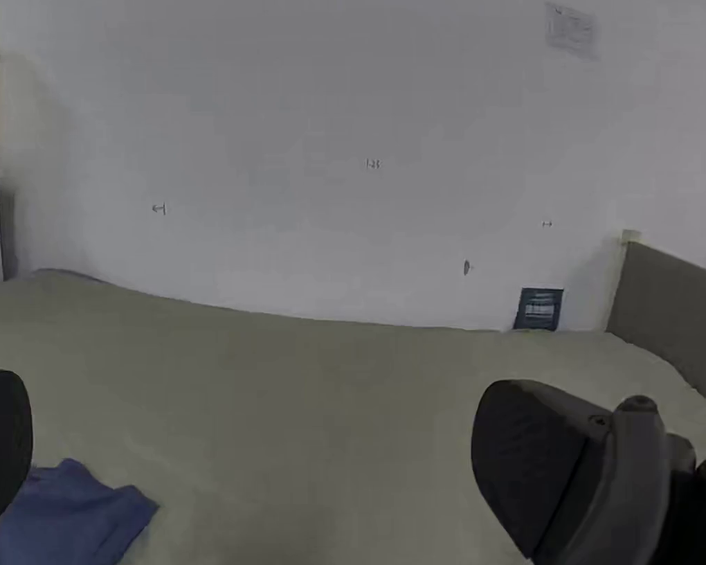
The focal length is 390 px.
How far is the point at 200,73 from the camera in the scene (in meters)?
0.974

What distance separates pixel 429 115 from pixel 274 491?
1.010 metres

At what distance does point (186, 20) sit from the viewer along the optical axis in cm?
91.1

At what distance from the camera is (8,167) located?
3.294ft

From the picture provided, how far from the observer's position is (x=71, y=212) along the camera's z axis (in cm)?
108.2

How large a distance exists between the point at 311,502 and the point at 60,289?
99.3 cm

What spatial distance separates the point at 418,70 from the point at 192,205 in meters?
0.796

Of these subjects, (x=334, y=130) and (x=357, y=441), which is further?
(x=334, y=130)

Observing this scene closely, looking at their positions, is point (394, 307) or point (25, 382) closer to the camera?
point (25, 382)

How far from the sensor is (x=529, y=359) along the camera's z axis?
1056 mm

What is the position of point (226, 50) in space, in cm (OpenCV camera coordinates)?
(-34.9, -67.3, 95.8)

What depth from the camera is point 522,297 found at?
1.288 meters

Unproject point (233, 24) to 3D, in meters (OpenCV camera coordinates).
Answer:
(-0.324, -0.749, 0.933)

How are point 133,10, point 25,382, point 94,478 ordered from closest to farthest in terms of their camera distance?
point 94,478
point 25,382
point 133,10

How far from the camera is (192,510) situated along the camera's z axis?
46.5 cm

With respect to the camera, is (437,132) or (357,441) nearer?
(357,441)

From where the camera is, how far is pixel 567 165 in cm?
115.7

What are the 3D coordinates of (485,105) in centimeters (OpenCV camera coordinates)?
(42.3, -50.3, 107.7)

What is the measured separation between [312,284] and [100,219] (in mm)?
739

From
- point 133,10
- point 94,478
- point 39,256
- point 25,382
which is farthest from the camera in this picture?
point 39,256

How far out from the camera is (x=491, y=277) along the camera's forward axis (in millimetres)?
1255

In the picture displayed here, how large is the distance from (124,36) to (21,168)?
63.5cm

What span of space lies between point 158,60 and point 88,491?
44.82 inches
